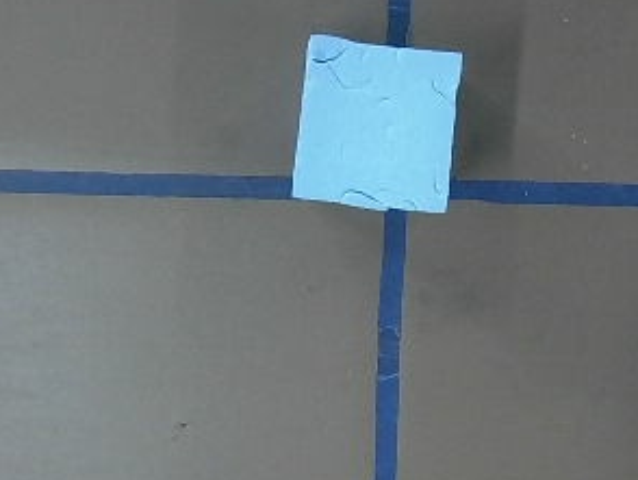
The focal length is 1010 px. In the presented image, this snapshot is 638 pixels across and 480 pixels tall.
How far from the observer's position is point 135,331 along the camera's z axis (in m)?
0.455

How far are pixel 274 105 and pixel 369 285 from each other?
0.292 ft

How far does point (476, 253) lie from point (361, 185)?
0.085 metres

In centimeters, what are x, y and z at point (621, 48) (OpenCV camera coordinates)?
(12.9, -8.1, 43.5)

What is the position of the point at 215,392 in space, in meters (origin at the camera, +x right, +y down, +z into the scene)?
(-0.047, 0.069, 0.457)

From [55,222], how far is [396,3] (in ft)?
0.578

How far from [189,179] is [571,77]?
171 mm

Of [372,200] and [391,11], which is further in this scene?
[391,11]

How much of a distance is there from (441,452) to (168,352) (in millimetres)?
133

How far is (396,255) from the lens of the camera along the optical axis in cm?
44.8

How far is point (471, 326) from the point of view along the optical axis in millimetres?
449

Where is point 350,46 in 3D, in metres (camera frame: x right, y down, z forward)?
(0.012, -0.072, 0.383)

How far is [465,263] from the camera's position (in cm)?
44.7

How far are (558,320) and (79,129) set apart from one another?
8.94 inches

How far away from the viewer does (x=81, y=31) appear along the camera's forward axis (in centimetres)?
44.2

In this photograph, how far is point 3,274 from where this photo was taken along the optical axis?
455 millimetres

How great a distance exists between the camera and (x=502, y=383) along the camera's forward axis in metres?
0.452

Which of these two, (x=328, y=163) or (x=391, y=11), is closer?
(x=328, y=163)

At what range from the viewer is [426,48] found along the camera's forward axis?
1.437 ft

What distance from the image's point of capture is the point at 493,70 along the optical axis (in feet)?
1.436

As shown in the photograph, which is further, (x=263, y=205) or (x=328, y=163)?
(x=263, y=205)
